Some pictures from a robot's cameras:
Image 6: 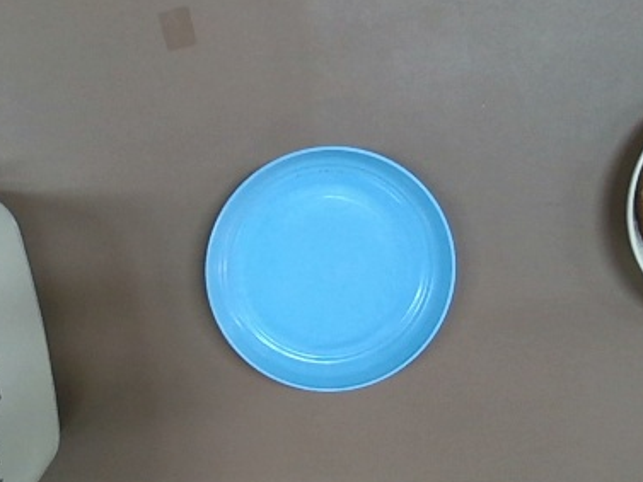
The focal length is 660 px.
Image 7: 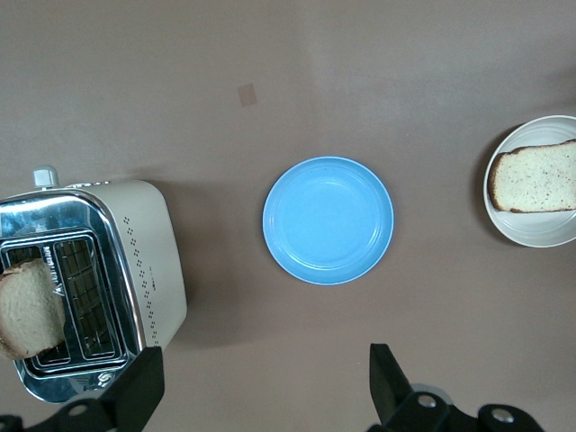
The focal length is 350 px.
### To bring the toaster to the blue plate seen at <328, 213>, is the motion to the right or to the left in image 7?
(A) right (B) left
A

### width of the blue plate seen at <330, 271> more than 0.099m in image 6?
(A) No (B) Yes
B

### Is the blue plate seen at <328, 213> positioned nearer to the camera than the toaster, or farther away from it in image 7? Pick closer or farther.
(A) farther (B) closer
A

